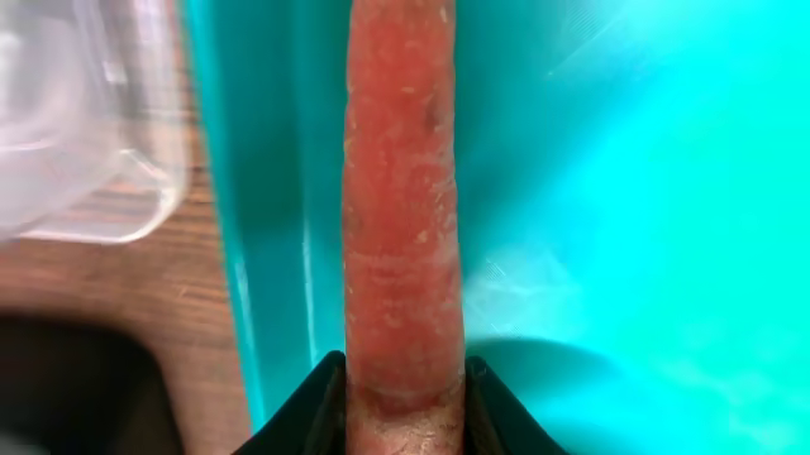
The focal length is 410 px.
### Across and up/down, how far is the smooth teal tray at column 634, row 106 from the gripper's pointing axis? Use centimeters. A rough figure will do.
Right by 5 cm; up by 6 cm

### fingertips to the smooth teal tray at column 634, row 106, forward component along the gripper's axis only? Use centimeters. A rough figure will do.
2 cm

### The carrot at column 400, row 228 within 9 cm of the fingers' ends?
Yep

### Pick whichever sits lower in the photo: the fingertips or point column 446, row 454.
Point column 446, row 454

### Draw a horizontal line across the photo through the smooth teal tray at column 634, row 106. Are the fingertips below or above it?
Below

